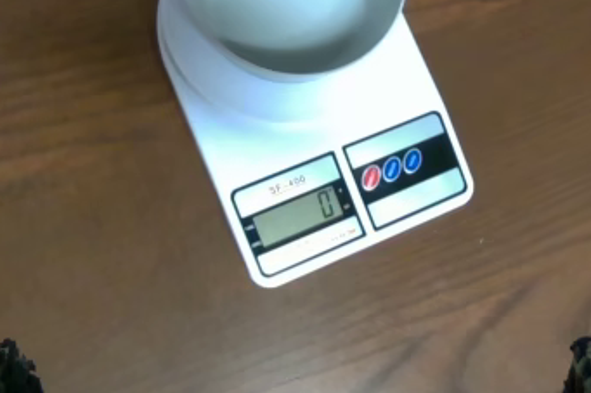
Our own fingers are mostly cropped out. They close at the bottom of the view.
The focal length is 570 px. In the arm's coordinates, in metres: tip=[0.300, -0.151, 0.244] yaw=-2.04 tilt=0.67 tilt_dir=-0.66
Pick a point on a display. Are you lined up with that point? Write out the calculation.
Display: at (312, 210)
Going straight down, the gripper lands at: (240, 321)
Gap right in the image: about 0.041 m
Gap up in the image: about 0.066 m
Image right, in the arm's axes = (cos(yaw), sin(yaw)) = (cos(-2.04), sin(-2.04)) = (-0.452, -0.892)
Image up, in the arm's axes = (-sin(yaw), cos(yaw)) = (0.892, -0.452)
Move = gap right * image right + gap up * image up = 0.041 * (-0.452, -0.892) + 0.066 * (0.892, -0.452) = (0.040, -0.066) m
Target = tip + move = (0.300, -0.151) + (0.040, -0.066) = (0.340, -0.217) m
Distance to move = sqrt(0.040^2 + (-0.066)^2) = 0.077 m
Lined up (within 0.02 m)? 0.077 >= 0.02, so no
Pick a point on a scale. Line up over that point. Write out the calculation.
Scale: at (328, 149)
Going straight down, the gripper lands at: (240, 321)
Gap right in the image: about 0.049 m
Gap up in the image: about 0.102 m
Image right, in the arm's axes = (cos(yaw), sin(yaw)) = (cos(-2.04), sin(-2.04)) = (-0.452, -0.892)
Image up, in the arm's axes = (-sin(yaw), cos(yaw)) = (0.892, -0.452)
Move = gap right * image right + gap up * image up = 0.049 * (-0.452, -0.892) + 0.102 * (0.892, -0.452) = (0.069, -0.090) m
Target = tip + move = (0.300, -0.151) + (0.069, -0.090) = (0.369, -0.241) m
Distance to move = sqrt(0.069^2 + (-0.090)^2) = 0.113 m
Lined up to begin with (within 0.02 m)? 0.113 >= 0.02, so no
